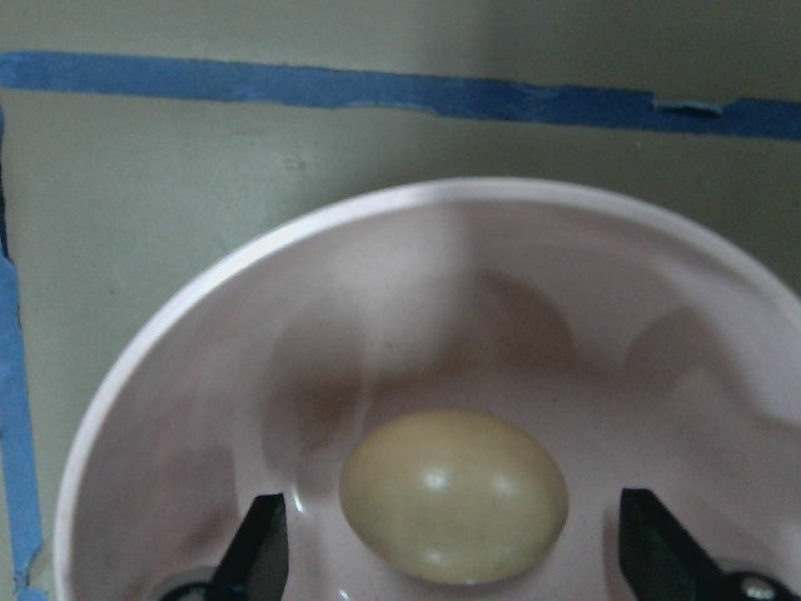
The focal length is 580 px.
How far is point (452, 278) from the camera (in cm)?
14.8
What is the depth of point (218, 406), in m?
0.137
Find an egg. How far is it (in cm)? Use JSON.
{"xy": [454, 495], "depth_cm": 13.2}
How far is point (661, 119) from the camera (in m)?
0.153
